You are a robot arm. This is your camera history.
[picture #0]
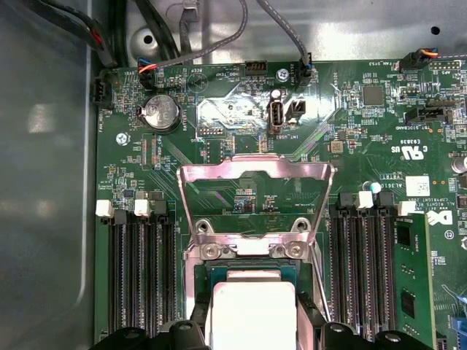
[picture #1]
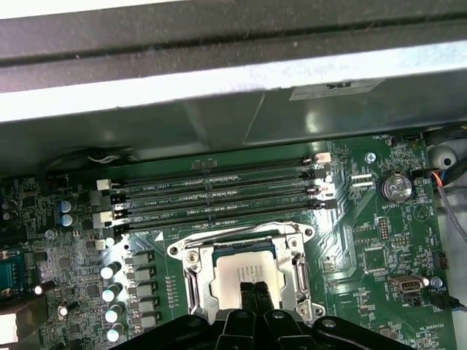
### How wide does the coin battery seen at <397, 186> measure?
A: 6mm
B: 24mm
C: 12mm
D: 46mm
B

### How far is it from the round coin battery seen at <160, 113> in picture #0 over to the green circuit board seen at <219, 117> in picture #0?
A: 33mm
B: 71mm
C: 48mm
A

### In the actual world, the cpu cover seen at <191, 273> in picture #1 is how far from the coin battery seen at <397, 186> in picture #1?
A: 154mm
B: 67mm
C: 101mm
A

